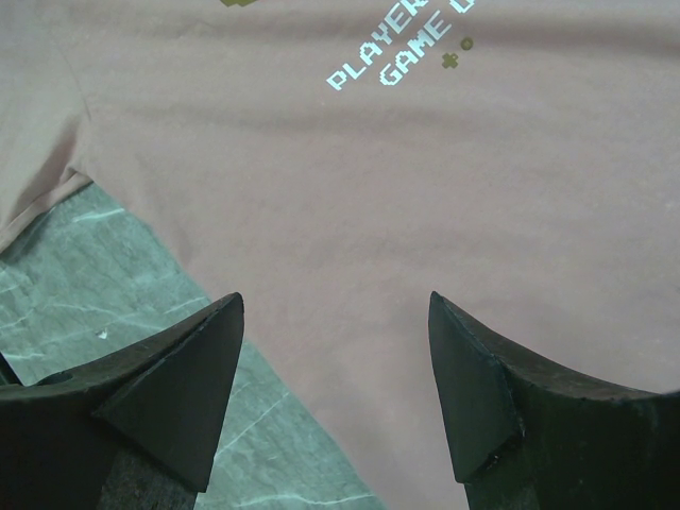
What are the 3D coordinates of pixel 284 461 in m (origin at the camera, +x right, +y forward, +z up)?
(-0.043, 0.276, -0.139)

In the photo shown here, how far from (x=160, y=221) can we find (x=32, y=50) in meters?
0.16

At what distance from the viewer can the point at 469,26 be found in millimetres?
260

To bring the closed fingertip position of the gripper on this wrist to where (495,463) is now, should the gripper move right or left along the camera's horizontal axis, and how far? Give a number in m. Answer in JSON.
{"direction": "right", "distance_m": 0.034}

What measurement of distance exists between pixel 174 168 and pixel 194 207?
30 millimetres

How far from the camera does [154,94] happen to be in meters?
0.28

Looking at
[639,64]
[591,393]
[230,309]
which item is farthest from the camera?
[639,64]

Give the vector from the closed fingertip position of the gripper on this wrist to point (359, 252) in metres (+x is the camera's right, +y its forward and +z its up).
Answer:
(0.013, 0.119, 0.019)

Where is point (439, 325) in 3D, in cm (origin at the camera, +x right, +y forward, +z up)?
(2.8, 12.8, -2.2)

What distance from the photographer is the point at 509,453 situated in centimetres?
7.3

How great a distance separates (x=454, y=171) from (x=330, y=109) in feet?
0.29

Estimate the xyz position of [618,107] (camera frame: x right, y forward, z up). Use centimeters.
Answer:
(16.5, 25.1, 8.8)

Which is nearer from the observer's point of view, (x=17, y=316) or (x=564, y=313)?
(x=564, y=313)

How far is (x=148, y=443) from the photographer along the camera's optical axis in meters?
0.08

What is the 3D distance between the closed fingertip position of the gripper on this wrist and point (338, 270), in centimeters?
12.1

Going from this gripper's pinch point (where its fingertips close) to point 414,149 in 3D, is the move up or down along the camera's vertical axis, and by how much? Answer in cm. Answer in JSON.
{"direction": "up", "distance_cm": 8.4}

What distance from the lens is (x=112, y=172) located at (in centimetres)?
28.6

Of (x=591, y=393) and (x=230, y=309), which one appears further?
(x=230, y=309)

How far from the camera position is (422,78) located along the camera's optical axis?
0.865 ft

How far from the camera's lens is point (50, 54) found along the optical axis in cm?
29.1

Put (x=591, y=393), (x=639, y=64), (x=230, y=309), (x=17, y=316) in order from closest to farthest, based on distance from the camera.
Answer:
(x=591, y=393), (x=230, y=309), (x=639, y=64), (x=17, y=316)

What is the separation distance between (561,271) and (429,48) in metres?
0.16

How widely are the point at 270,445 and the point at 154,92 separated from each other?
0.823ft

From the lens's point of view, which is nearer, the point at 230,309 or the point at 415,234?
the point at 230,309

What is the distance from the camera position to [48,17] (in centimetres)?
29.1

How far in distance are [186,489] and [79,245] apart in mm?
252

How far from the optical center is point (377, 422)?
26.8cm
